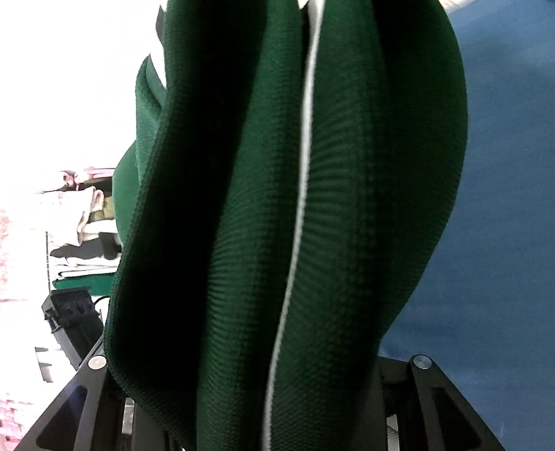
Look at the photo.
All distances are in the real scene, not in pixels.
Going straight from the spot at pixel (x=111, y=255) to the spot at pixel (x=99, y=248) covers 10 centimetres.
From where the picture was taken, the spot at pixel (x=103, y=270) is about 138 centimetres away.
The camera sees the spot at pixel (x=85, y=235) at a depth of 136 centimetres.
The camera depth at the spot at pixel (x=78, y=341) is 25 centimetres.
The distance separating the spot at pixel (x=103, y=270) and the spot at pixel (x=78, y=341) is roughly 142 centimetres.
